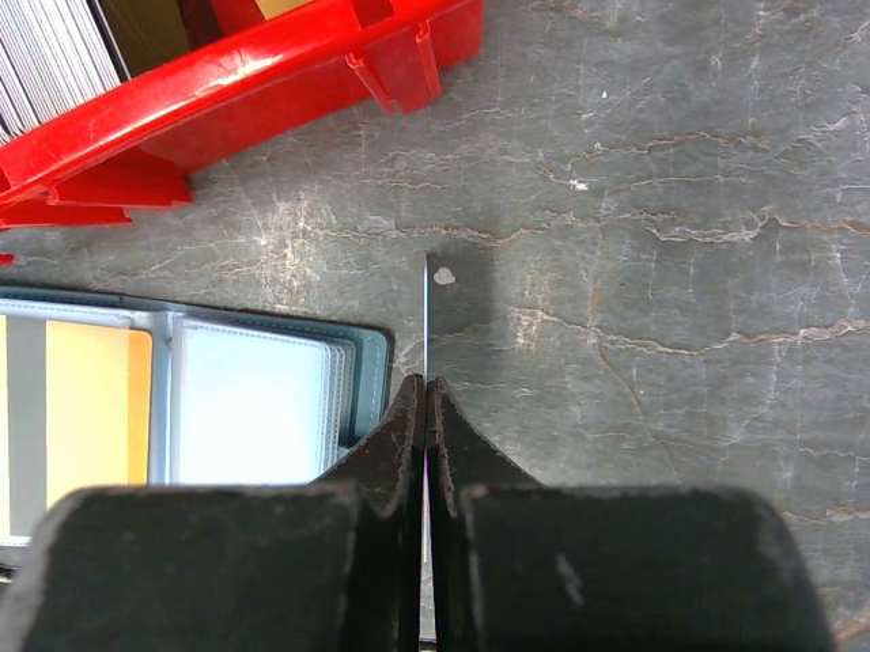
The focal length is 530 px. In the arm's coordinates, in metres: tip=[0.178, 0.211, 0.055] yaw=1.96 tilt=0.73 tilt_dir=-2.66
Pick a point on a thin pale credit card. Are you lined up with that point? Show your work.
Thin pale credit card: pixel (426, 319)
Going straight down, the gripper lands at: (436, 356)
Error right in the picture ≈ -0.003 m
Error up in the picture ≈ 0.014 m
Picture right, in the arm's axes = (cos(yaw), sin(yaw)) = (cos(1.96), sin(1.96)) = (-0.379, 0.925)
Picture up, in the arm's axes = (-sin(yaw), cos(yaw)) = (-0.925, -0.379)
Move = error right · picture right + error up · picture up = -0.003 · (-0.379, 0.925) + 0.014 · (-0.925, -0.379) = (-0.012, -0.008) m
Goal = tip + move = (0.178, 0.211) + (-0.012, -0.008) = (0.166, 0.203) m
Length of the move = √((-0.012)² + (-0.008)²) = 0.014 m
Lined up (within 0.02 m)? 0.014 < 0.02, so yes
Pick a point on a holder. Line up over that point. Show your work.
Holder: pixel (258, 401)
Going straight down, the gripper lands at: (436, 356)
Error right in the picture ≈ -0.060 m
Error up in the picture ≈ -0.013 m
Picture right, in the arm's axes = (cos(yaw), sin(yaw)) = (cos(1.96), sin(1.96)) = (-0.379, 0.925)
Picture up, in the arm's axes = (-sin(yaw), cos(yaw)) = (-0.925, -0.379)
Move = error right · picture right + error up · picture up = -0.060 · (-0.379, 0.925) + (-0.013) · (-0.925, -0.379) = (0.035, -0.051) m
Goal = tip + move = (0.178, 0.211) + (0.035, -0.051) = (0.213, 0.160) m
Length of the move = √(0.035² + (-0.051)²) = 0.062 m
Already lined up (within 0.02 m)? 0.062 ≥ 0.02, so no
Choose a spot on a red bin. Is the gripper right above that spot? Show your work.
Red bin: pixel (272, 82)
Going straight down, the gripper lands at: (436, 356)
Error right in the picture ≈ -0.027 m
Error up in the picture ≈ 0.074 m
Picture right, in the arm's axes = (cos(yaw), sin(yaw)) = (cos(1.96), sin(1.96)) = (-0.379, 0.925)
Picture up, in the arm's axes = (-sin(yaw), cos(yaw)) = (-0.925, -0.379)
Move = error right · picture right + error up · picture up = -0.027 · (-0.379, 0.925) + 0.074 · (-0.925, -0.379) = (-0.058, -0.053) m
Goal = tip + move = (0.178, 0.211) + (-0.058, -0.053) = (0.120, 0.158) m
Length of the move = √((-0.058)² + (-0.053)²) = 0.079 m
Lined up (within 0.02 m)? 0.079 ≥ 0.02, so no
